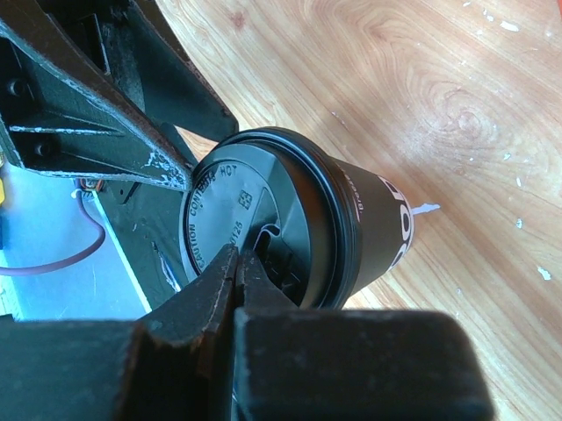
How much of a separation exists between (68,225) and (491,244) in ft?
1.661

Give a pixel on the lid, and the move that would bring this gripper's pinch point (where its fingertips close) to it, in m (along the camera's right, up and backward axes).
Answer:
(237,206), offset (-0.001, 0.019, 0.000)

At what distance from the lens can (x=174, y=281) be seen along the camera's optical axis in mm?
362

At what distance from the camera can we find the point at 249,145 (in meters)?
0.142

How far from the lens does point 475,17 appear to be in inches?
8.16

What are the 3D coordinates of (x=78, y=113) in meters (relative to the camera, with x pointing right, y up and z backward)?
(-0.086, 0.041, -0.154)

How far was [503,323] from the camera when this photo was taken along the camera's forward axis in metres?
0.203

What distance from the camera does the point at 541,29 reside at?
7.50 inches

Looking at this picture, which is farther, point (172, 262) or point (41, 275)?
point (41, 275)

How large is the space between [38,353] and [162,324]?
4.4 centimetres

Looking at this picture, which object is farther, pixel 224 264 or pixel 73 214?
pixel 73 214

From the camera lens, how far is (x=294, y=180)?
0.131 m

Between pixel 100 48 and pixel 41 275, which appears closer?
pixel 100 48

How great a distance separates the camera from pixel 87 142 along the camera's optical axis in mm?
165

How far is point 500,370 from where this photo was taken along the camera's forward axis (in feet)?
0.671

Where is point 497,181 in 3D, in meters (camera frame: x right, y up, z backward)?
(0.112, 0.015, -0.203)

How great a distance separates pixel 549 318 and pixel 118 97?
22.3 centimetres

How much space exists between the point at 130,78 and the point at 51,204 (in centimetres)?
44.7
